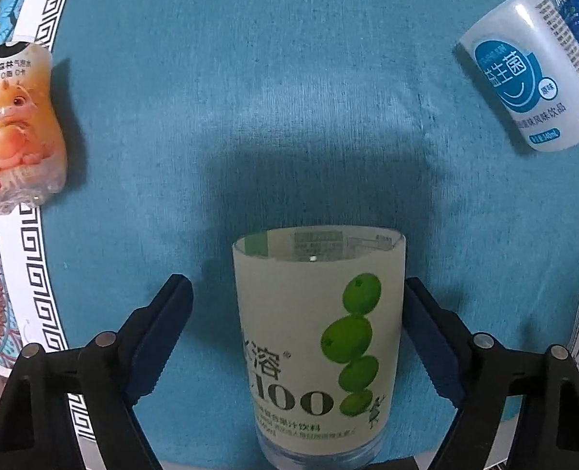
How far does the camera sit from the point at column 337, row 47? Reply in plain English.
Answer:
I'd estimate 12.6 centimetres.
which is nearer, the point at column 437, row 373 or the point at column 321, row 161
Reply in plain English.
Answer:
The point at column 437, row 373 is in front.
In this picture, how far from the camera is the point at column 158, row 365? Reply in plain English.
Answer:
Looks like 8.4 centimetres.
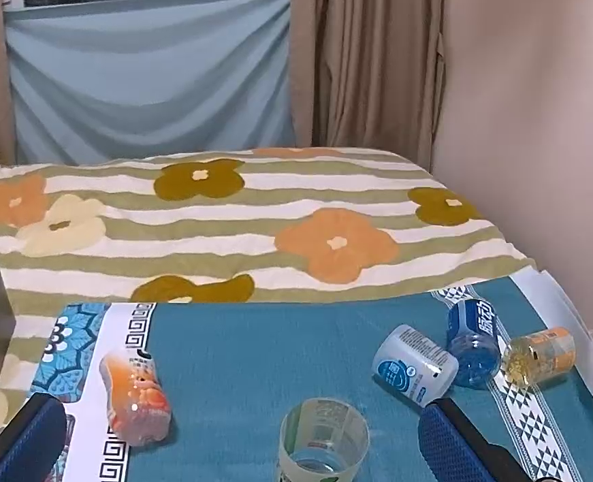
How far does the camera sit from the point at column 259, row 69? Reply in plain English.
Answer:
I'd estimate 155.3 centimetres.
which is nearer, the point at column 143, row 171 or the point at column 346, row 412
Reply in plain English.
Answer:
The point at column 346, row 412 is in front.
In this picture, how far from the camera is the point at column 30, row 57? Reply in plain English.
Answer:
Looks like 125.2 centimetres.
